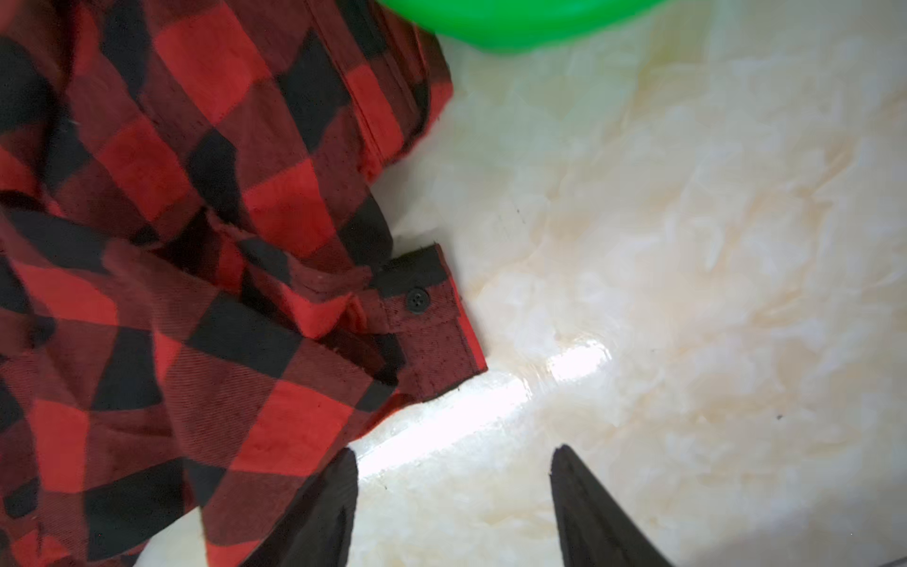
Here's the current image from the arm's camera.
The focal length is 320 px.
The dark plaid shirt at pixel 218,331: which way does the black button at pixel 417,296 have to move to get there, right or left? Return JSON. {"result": "left"}
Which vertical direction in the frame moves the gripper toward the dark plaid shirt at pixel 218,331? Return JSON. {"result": "up"}
